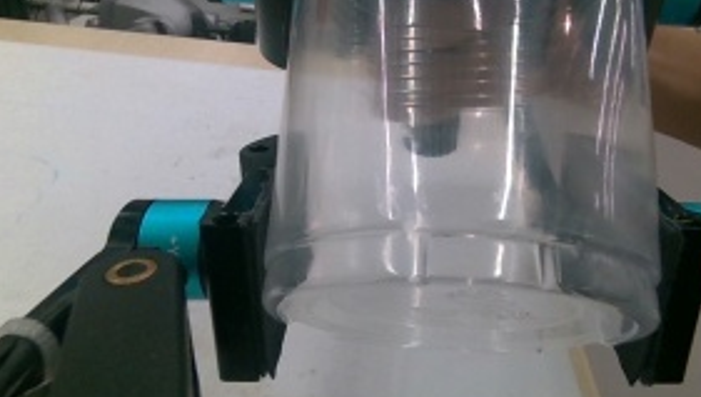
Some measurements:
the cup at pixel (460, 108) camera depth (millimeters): 73
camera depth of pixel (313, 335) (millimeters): 263
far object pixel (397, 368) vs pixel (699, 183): pixel (699, 183)
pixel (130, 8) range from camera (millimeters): 1851
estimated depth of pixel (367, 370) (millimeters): 249
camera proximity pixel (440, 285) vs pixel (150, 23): pixel (440, 285)
